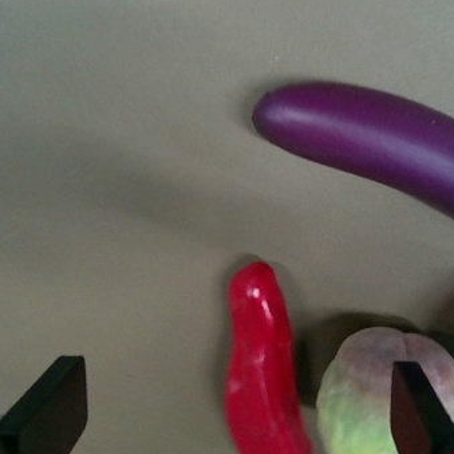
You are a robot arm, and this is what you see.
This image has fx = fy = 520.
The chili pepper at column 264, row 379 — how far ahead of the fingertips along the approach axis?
Around 3.6 in forward.
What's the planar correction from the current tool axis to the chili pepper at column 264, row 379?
Move 0.3 in right and 1.5 in down.
